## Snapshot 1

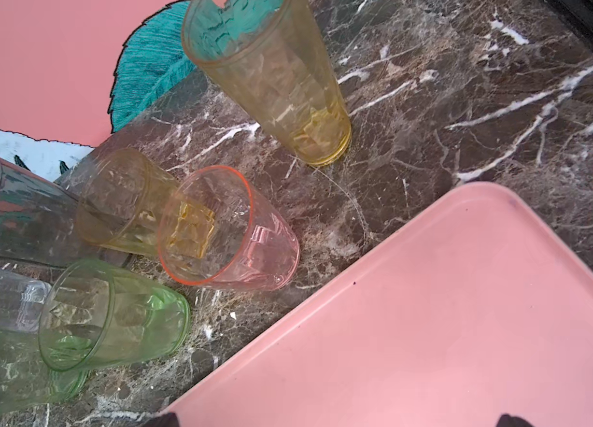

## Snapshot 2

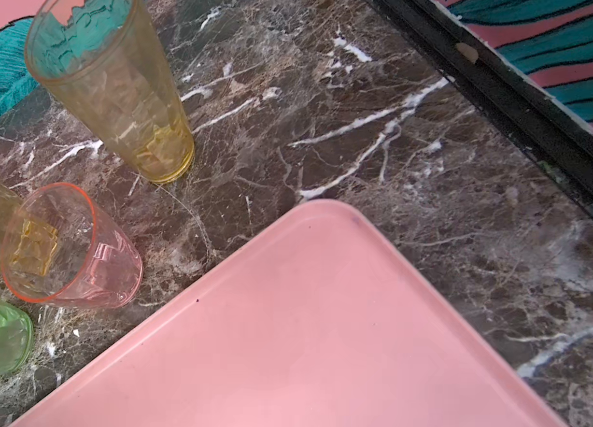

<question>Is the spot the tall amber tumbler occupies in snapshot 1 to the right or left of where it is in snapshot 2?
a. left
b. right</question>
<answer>b</answer>
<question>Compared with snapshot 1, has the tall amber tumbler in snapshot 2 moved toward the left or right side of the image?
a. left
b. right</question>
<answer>a</answer>
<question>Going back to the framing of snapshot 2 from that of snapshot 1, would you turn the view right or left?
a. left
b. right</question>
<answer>b</answer>
